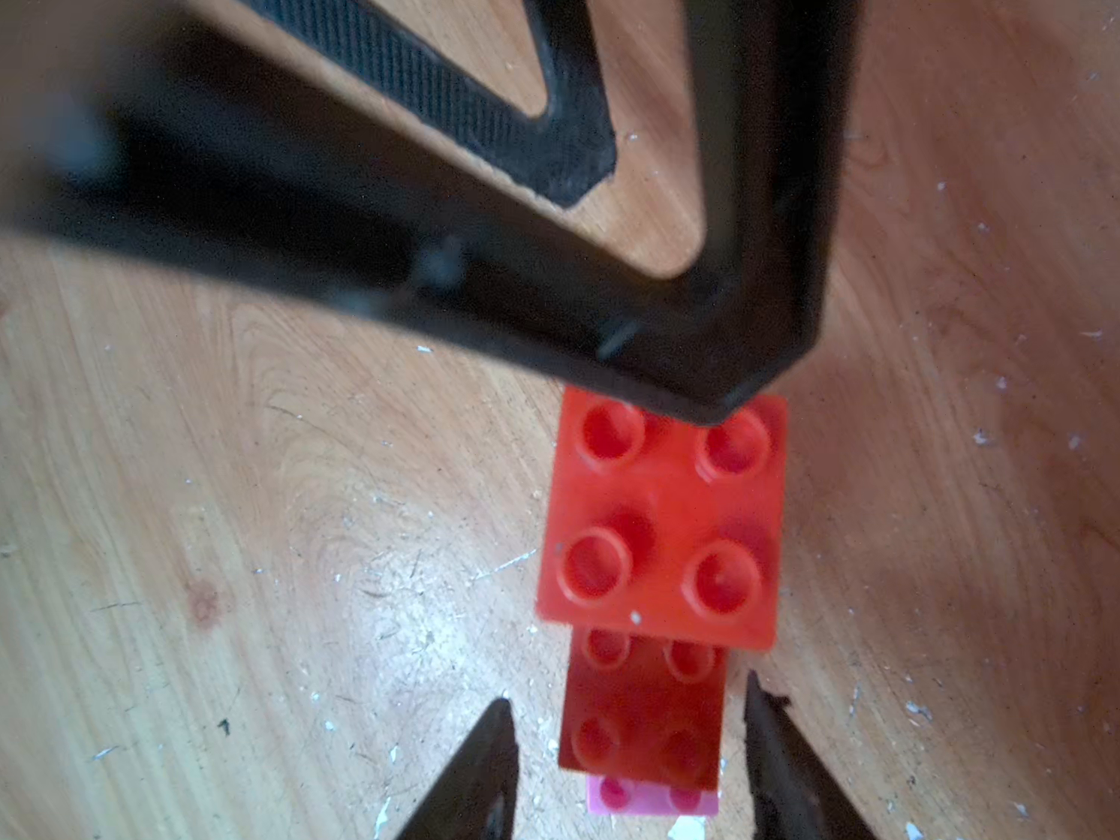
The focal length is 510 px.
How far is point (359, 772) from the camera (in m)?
0.165
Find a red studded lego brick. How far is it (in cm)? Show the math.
Location: (663, 517)
Edges: (549, 510), (781, 524)
Span in the image = √((781 − 549)² + (524 − 510)²) = 232 px
Physical span ≈ 3.5 cm
Depth = focal length × physical span ÷ span in the image = 510 × 3.5 ÷ 232 = 7.7 cm
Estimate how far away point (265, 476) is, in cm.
17.6
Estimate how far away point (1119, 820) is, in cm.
14.8
